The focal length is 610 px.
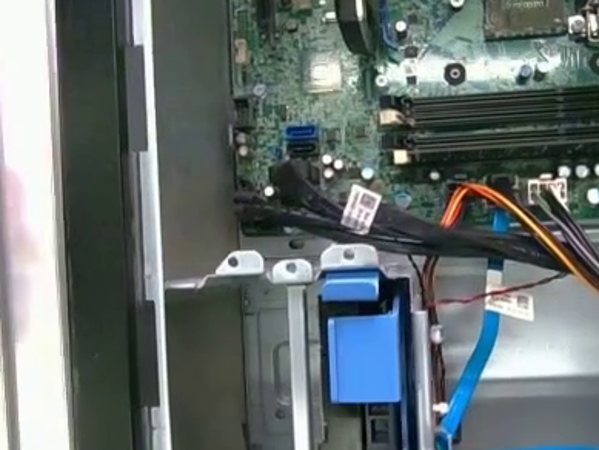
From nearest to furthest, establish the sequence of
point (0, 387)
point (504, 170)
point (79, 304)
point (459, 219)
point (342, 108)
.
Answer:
point (79, 304), point (459, 219), point (504, 170), point (342, 108), point (0, 387)

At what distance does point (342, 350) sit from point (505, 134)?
172mm

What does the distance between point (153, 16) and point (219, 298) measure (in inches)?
6.00

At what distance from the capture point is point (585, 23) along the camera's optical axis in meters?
0.31

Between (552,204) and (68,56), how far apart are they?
0.20 m

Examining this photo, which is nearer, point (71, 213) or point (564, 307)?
point (71, 213)

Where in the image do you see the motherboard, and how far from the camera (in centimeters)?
(485, 59), 31.8 centimeters

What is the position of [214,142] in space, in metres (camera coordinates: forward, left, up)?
(0.297, 0.039, 0.039)

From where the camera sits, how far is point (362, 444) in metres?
0.19

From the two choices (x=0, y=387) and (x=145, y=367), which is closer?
(x=145, y=367)

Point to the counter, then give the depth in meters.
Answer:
(10, 339), 0.386 meters

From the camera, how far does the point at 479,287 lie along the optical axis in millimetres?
328

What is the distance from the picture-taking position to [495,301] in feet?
0.87

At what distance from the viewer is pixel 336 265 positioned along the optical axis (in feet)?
0.61

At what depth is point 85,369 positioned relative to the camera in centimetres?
18.3

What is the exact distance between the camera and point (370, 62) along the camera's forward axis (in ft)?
1.08

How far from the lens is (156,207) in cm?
18.8

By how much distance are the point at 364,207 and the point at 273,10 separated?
143 millimetres

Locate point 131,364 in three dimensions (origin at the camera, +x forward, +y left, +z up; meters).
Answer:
(0.182, 0.049, -0.041)
